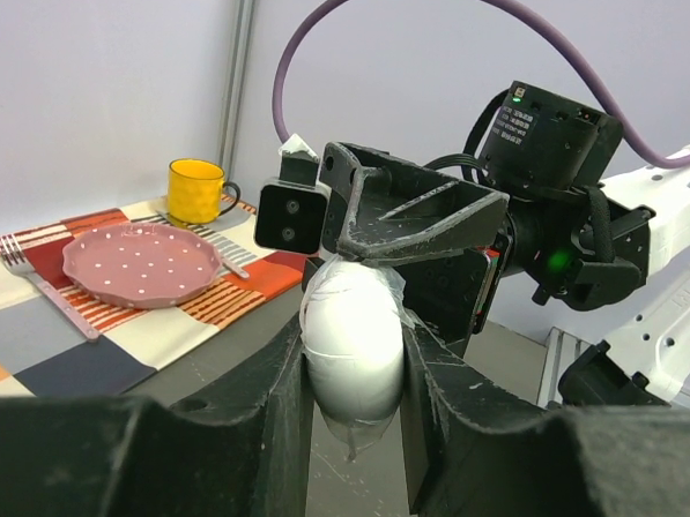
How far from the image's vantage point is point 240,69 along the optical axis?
34.67 inches

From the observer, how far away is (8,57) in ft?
1.835

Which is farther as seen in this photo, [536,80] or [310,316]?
[536,80]

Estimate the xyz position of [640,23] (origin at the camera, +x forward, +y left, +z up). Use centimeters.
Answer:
(58.2, -38.9, 30.9)

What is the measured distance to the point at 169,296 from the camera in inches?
22.70

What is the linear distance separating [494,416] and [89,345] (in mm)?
517

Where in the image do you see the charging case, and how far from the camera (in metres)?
[350, 331], 0.110 metres

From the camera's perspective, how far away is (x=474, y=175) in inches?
11.04

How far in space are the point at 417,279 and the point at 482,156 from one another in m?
0.107

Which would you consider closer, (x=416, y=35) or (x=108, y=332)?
(x=108, y=332)

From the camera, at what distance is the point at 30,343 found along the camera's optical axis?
468mm

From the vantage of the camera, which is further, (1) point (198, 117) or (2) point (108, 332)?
(1) point (198, 117)

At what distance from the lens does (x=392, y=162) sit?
216mm

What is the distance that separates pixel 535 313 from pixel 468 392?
2.518 ft

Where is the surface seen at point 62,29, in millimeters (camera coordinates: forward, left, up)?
(598, 371, 302)

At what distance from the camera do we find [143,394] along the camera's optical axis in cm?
45.1

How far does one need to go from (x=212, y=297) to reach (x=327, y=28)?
0.507 meters

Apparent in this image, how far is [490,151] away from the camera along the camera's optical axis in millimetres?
263
